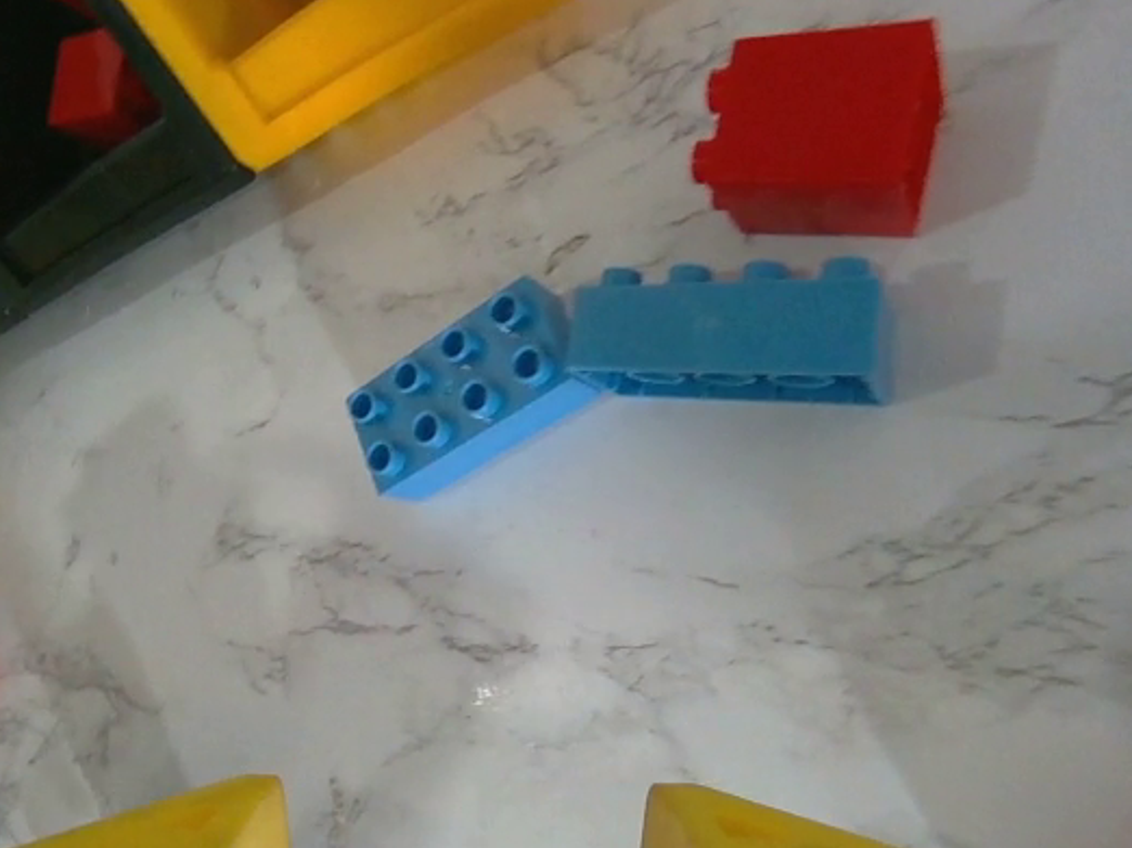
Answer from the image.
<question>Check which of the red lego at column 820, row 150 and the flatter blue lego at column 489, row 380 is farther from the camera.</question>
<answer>The flatter blue lego, it's more distant.</answer>
